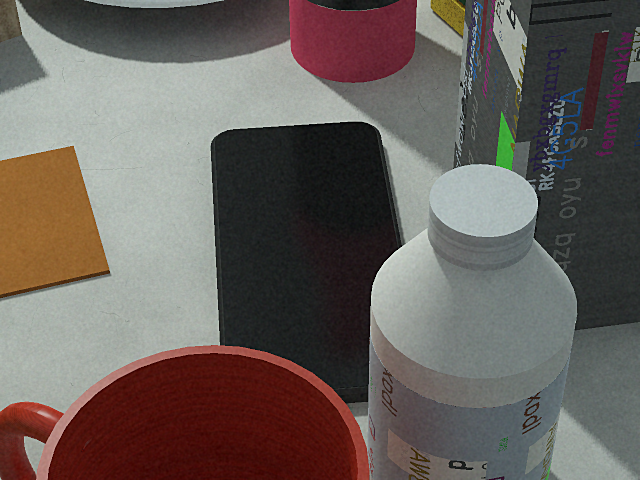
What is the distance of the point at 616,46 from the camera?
1.388 feet

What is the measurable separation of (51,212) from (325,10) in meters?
0.15

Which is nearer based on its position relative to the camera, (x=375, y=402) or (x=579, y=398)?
(x=375, y=402)

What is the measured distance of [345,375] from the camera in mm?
491

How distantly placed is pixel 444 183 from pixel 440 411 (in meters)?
0.07

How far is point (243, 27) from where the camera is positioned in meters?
0.66

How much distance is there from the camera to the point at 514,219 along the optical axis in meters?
0.37

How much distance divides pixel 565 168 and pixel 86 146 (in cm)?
23.5

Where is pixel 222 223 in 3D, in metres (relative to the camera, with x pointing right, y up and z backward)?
(-0.040, 0.007, -0.550)

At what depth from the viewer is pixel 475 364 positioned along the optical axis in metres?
0.38

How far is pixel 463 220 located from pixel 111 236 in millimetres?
226

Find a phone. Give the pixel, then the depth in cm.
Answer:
(303,244), 54.0 cm

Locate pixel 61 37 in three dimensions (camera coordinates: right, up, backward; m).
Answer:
(-0.126, 0.099, -0.658)

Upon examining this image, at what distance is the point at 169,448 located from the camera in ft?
1.34

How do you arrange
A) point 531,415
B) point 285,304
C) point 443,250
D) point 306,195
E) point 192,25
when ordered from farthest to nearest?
point 192,25 > point 306,195 > point 285,304 > point 531,415 > point 443,250

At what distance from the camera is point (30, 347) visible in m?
0.51

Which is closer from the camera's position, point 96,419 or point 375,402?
point 96,419

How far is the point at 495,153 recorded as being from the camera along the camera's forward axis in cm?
47.2
